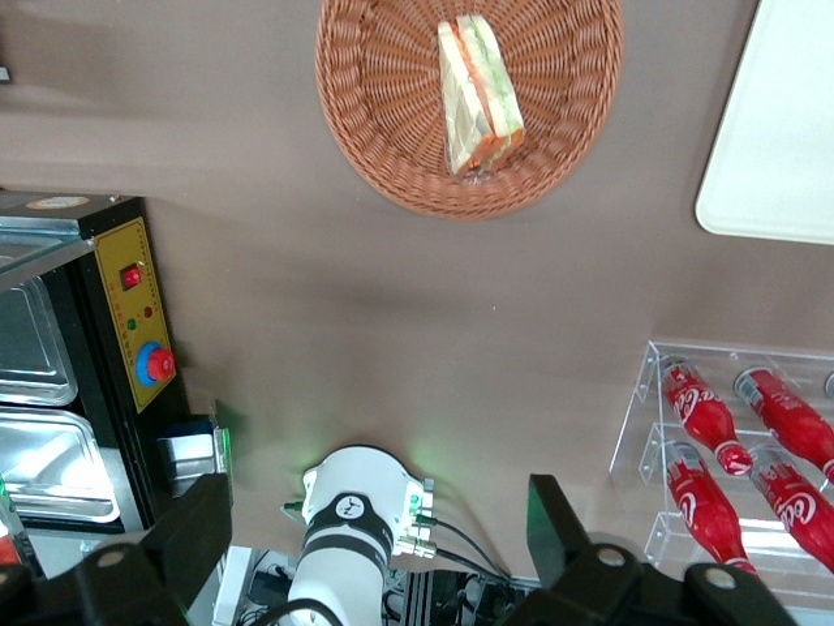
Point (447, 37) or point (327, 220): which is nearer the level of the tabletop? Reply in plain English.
It's point (327, 220).
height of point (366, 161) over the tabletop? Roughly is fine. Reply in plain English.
It's 5 centimeters up.
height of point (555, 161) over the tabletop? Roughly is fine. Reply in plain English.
It's 4 centimeters up.
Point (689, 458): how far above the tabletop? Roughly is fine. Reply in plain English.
Its height is 11 centimeters.
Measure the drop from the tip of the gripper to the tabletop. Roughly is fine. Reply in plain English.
I'd estimate 48 centimeters.
